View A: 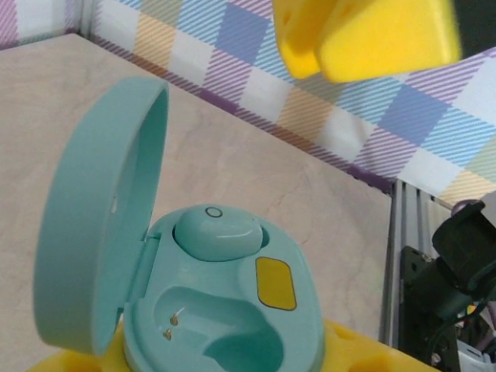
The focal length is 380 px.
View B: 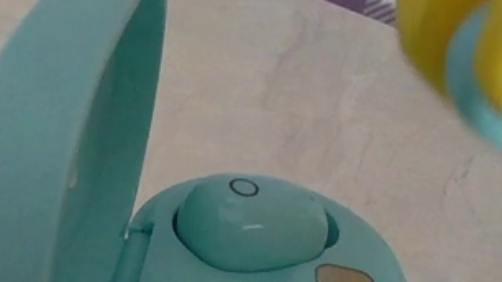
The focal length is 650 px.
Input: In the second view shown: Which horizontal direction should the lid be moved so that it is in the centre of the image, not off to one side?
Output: right
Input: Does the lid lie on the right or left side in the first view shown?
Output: left
